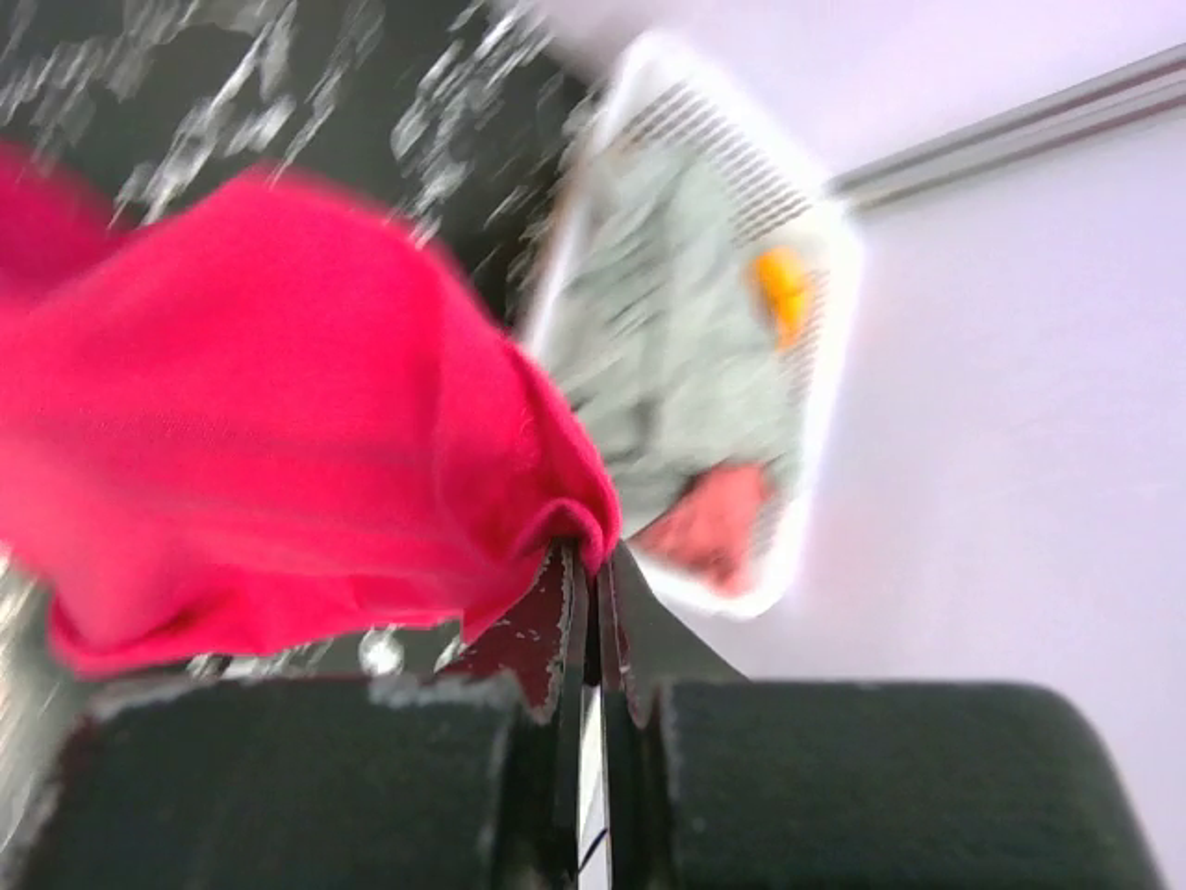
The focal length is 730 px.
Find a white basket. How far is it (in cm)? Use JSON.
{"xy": [669, 97], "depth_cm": 51.5}
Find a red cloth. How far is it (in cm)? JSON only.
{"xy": [273, 436], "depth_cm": 14.3}
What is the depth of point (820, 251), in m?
0.614
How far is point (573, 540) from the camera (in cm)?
12.8
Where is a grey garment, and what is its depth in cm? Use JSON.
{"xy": [664, 362], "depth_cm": 47.3}
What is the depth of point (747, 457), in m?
0.515
